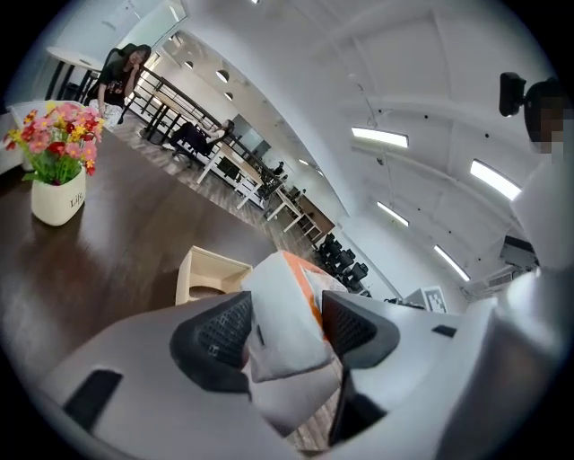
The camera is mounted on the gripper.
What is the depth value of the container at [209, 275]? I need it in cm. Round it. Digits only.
30
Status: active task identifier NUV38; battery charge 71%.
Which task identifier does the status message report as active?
The active task identifier is NUV38.
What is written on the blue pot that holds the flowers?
The pot is white, not blue.
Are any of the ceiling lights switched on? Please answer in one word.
Yes
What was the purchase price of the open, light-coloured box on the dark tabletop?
The price of the box cannot be determined from the photo.
